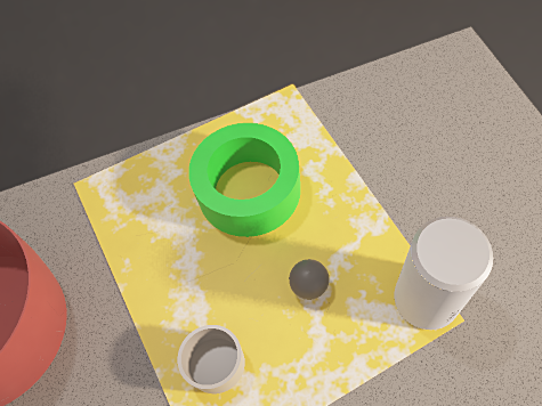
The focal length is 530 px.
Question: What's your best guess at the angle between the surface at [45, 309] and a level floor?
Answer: about 87°

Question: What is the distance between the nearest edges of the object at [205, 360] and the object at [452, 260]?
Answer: about 0.15 meters

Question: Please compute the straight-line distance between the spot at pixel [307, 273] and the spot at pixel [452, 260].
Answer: about 0.14 meters

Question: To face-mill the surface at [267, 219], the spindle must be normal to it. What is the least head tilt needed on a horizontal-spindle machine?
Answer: about 0°

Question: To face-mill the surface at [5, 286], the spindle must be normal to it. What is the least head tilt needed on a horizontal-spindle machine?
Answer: about 90°

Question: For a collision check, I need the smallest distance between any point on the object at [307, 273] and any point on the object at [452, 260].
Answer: about 0.07 meters

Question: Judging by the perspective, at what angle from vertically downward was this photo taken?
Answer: about 29°

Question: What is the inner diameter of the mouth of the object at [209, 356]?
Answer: about 0.05 meters

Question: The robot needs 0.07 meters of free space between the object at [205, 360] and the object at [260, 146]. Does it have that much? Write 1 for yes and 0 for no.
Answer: 1

